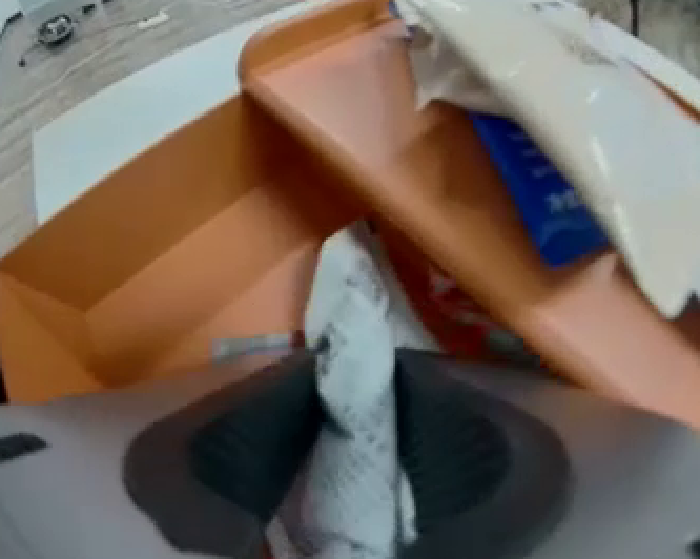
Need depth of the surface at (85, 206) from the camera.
Around 9 centimetres

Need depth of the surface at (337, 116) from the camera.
Around 9 centimetres

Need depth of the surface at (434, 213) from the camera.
Around 7 centimetres

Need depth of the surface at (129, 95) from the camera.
Around 19 centimetres

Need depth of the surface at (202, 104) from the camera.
Around 19 centimetres

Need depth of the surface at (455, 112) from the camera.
Around 8 centimetres

